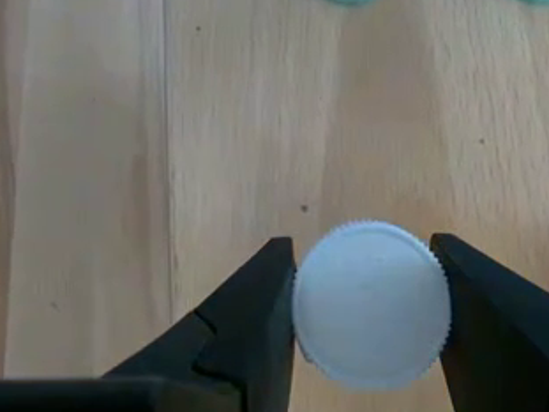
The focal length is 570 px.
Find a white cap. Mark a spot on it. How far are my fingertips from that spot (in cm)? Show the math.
Where the fingertips would meet: pixel (367, 258), depth ≈ 10.9 cm
White cap: pixel (369, 282), depth ≈ 9.2 cm
Ahead = object depth − fingertip depth = 9.2 − 10.9 = -1.7 cm
Right of the fingertips ≈ -0.1 cm
Down from the fingertips ≈ 0.1 cm
Straight-line distance = √(ahead² + right² + down²) = √((-1.7)² + (-0.1)² + 0.1²) = 1.7 cm
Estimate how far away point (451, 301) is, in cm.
9.0
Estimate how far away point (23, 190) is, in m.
0.308
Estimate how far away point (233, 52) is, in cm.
17.2
